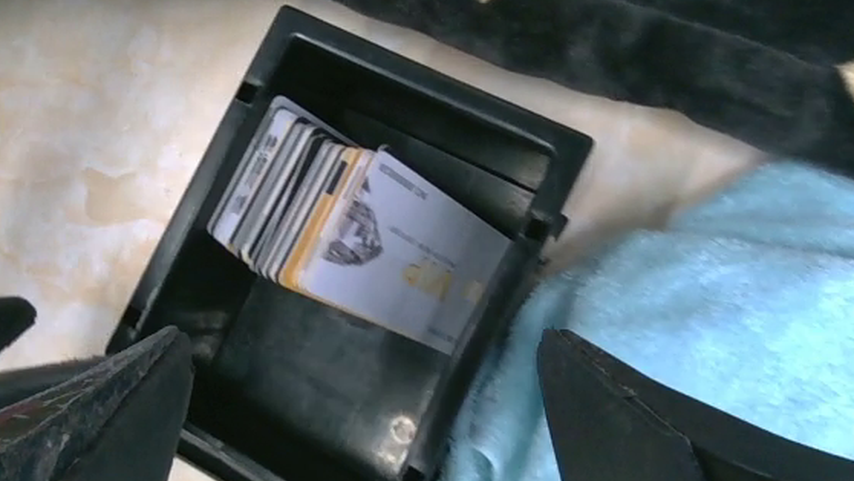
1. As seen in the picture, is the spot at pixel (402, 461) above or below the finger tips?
Below
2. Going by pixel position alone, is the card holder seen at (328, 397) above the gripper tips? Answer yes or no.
No
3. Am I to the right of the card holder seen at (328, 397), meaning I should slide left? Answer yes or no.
Yes
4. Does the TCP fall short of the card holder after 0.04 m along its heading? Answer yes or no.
Yes
